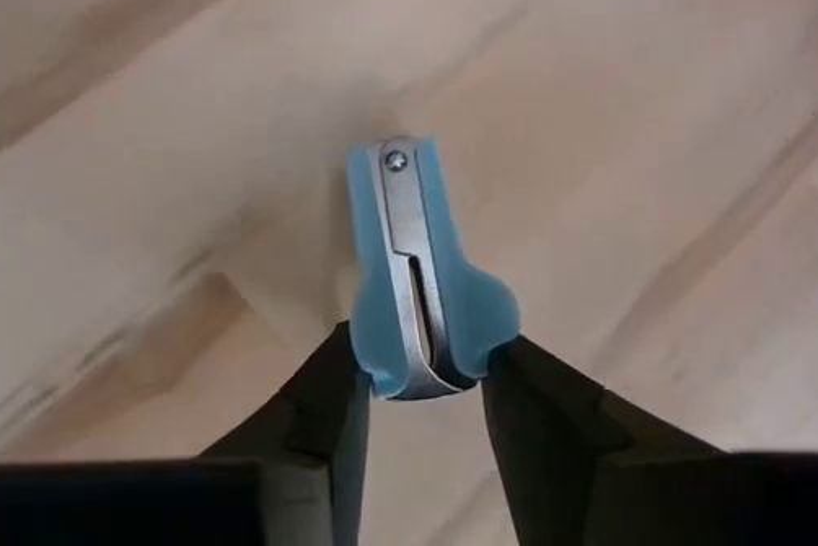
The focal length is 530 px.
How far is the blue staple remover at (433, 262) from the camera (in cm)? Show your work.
Physical span ≈ 5.4 cm
Edges: (431, 140), (436, 397)
Span in pixels = √((436 − 431)² + (397 − 140)²) = 257 px
Depth = focal length × physical span / span in pixels = 530 × 5.4 / 257 = 11.1 cm
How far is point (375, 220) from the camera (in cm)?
10.9
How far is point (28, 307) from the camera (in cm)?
10.2
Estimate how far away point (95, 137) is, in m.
0.104
